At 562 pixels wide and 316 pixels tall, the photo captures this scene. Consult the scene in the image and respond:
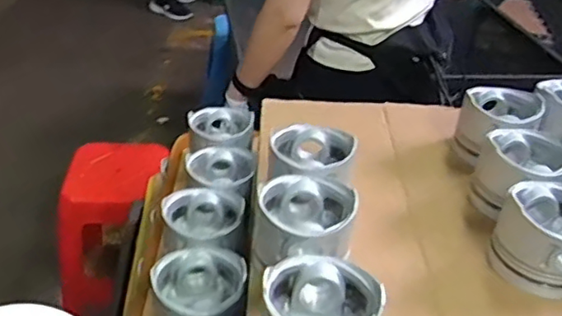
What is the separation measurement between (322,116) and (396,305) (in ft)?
1.265

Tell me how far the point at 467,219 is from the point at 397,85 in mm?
493

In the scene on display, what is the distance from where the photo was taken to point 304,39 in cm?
126.2

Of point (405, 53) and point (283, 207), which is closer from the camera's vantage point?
point (283, 207)

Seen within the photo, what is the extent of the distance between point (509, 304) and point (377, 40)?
66.5cm

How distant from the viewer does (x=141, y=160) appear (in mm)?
1639

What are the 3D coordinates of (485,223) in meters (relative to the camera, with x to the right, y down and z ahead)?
(0.247, 0.078, 0.743)

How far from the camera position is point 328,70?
124.8cm

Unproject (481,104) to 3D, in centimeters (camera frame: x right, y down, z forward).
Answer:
(29.1, -7.8, 88.6)

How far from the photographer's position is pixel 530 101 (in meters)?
0.851

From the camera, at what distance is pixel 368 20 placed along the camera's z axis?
1.167m

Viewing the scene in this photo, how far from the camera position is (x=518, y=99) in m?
0.860

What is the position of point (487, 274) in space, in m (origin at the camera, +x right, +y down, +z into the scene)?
(0.230, 0.129, 0.688)

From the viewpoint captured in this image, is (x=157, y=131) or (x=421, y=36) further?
(x=157, y=131)

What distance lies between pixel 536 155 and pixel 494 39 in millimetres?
1741

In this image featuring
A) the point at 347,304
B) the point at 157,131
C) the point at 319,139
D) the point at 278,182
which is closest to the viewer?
the point at 347,304

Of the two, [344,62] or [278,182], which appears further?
[344,62]

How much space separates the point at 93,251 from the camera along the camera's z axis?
2.034 m

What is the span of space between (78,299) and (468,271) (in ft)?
3.948

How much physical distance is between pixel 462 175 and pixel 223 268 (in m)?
0.351

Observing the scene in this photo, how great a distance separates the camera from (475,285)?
67.1 centimetres

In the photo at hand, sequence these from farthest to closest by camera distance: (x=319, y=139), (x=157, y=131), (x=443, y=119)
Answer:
(x=157, y=131) → (x=443, y=119) → (x=319, y=139)

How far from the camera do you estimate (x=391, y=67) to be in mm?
1189
